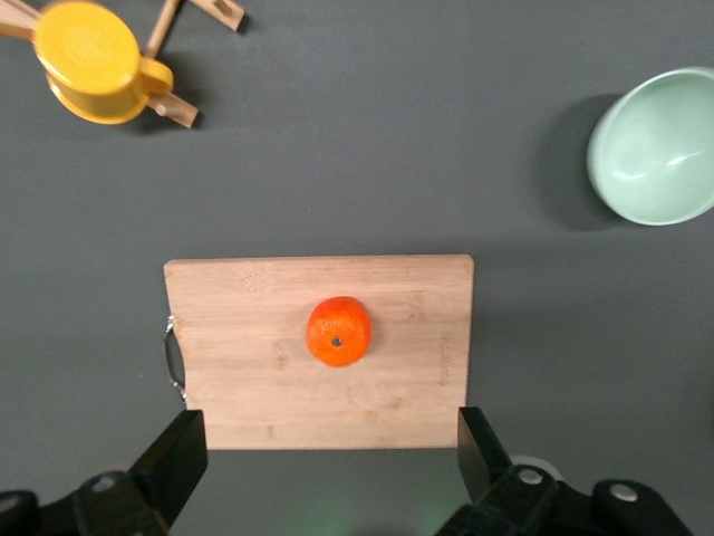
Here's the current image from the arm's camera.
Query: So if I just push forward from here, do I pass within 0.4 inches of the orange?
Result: No
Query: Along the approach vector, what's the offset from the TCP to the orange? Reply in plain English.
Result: 10.1 inches from the fingertips.
